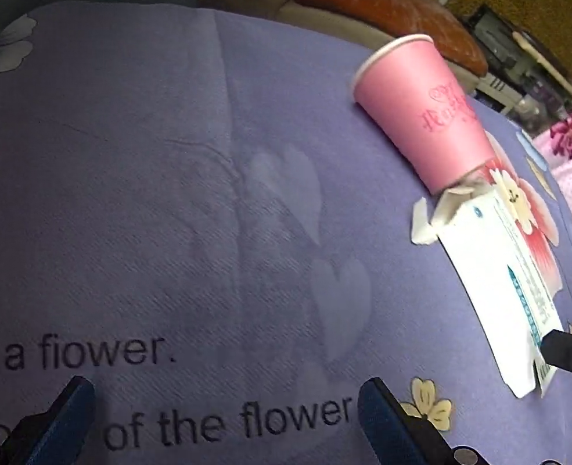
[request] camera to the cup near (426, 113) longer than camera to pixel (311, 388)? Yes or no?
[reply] yes
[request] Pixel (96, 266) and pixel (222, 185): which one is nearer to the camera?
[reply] pixel (96, 266)
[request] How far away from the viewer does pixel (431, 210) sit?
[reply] 8.6 inches
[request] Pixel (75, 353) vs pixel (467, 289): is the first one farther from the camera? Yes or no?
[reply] no
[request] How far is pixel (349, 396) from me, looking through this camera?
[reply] 5.5 inches
